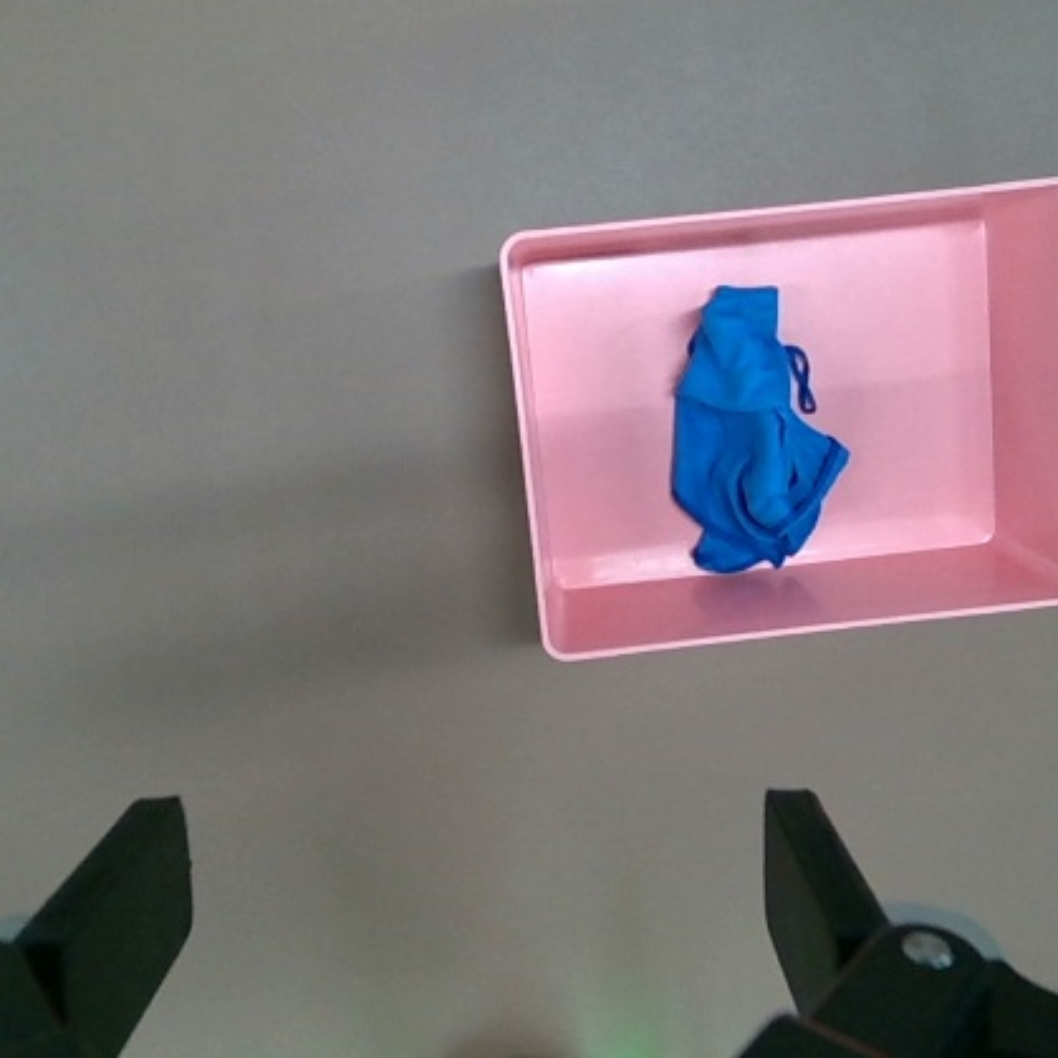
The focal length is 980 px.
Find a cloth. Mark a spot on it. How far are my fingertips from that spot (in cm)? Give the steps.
Where the fingertips would meet: at (476, 811), depth ~ 16.4 cm
Cloth: at (756, 470), depth ~ 59.1 cm
Ahead = object depth - fingertip depth = 59.1 - 16.4 = 42.7 cm
Right of the fingertips ~ 14.1 cm
Down from the fingertips ~ -5.1 cm
Distance = sqrt(ahead**2 + right**2 + down**2) = sqrt(42.7**2 + 14.1**2 + (-5.1)**2) = 45.3 cm
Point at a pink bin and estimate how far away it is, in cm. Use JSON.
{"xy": [935, 306], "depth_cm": 63.0}
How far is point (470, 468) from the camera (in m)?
0.637
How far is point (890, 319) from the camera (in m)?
0.631
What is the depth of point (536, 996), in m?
0.702
